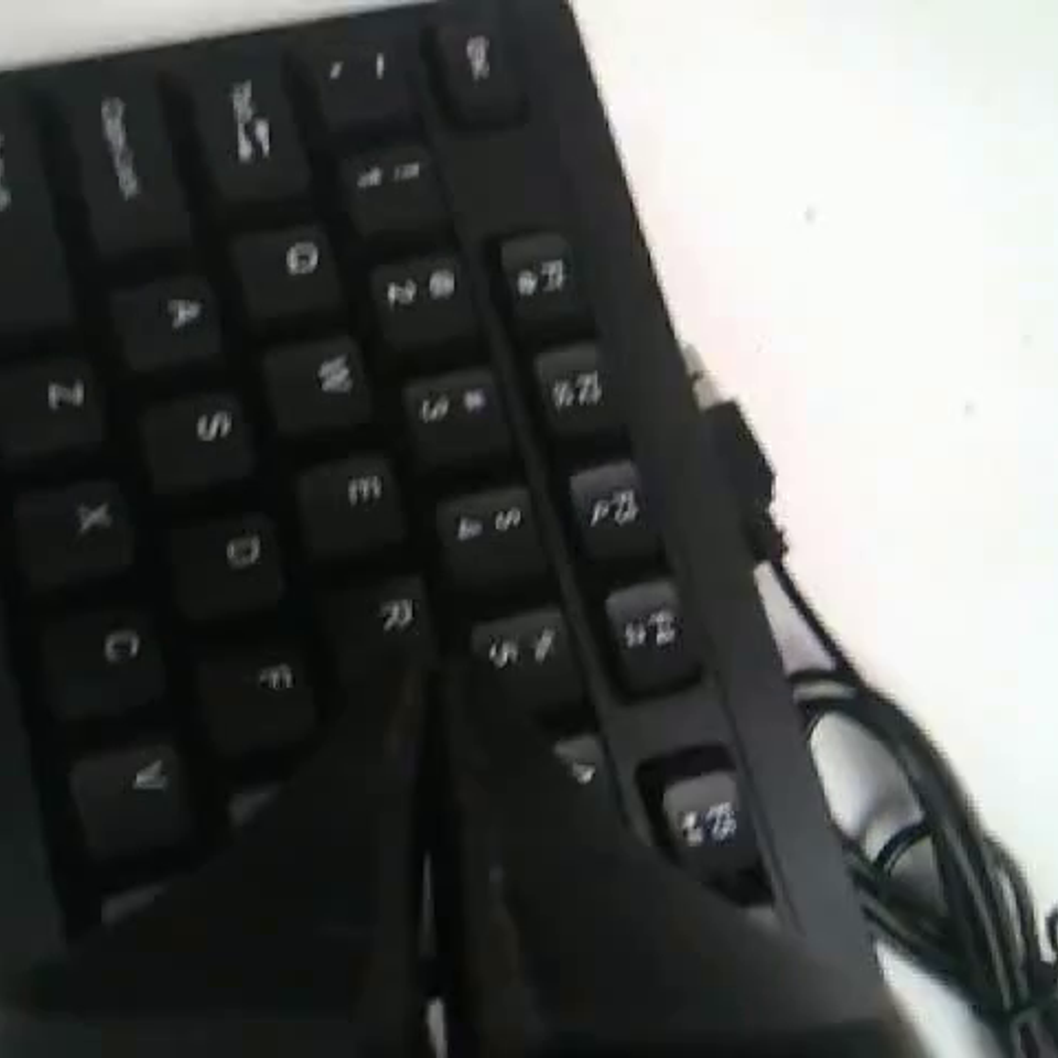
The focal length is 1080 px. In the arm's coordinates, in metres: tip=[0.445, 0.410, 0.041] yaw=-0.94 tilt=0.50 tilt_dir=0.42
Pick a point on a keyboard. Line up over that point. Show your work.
Keyboard: pixel (186, 386)
Spot straight below the gripper: (396, 757)
Offset right in the image ≈ -0.032 m
Offset up in the image ≈ 0.052 m
Image right, in the arm's axes = (cos(yaw), sin(yaw)) = (cos(-0.94), sin(-0.94)) = (0.590, -0.808)
Image up, in the arm's axes = (-sin(yaw), cos(yaw)) = (0.808, 0.590)
Move = offset right × image right + offset up × image up = -0.032 × (0.590, -0.808) + 0.052 × (0.808, 0.590) = (0.023, 0.057) m
Target = tip + move = (0.445, 0.410) + (0.023, 0.057) = (0.468, 0.467) m
Distance to move = √(0.023² + 0.057²) = 0.061 m
Lined up before the move (within 0.02 m)? 0.061 ≥ 0.02, so no
